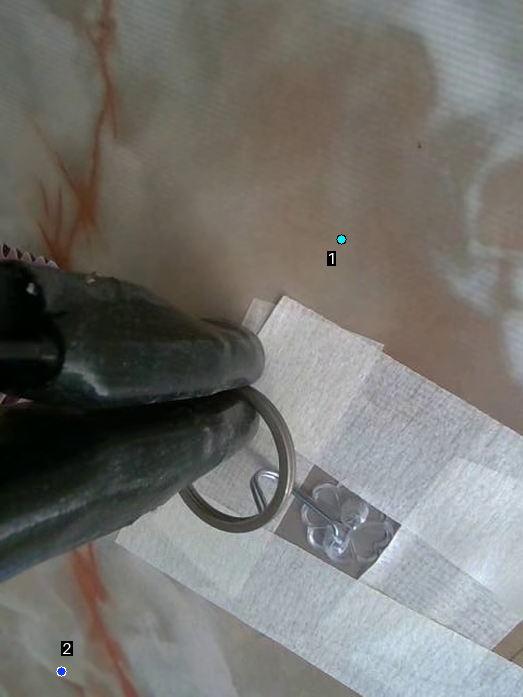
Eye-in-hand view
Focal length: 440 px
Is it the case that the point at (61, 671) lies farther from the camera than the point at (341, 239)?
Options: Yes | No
Yes
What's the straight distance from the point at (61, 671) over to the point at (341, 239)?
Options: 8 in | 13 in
8 in
